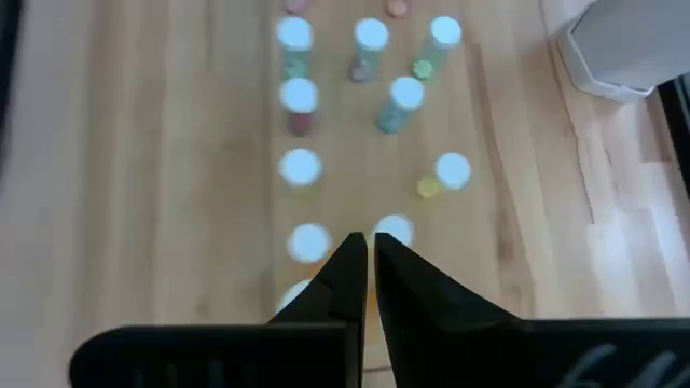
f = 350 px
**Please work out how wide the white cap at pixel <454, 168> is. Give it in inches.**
~1.0 in

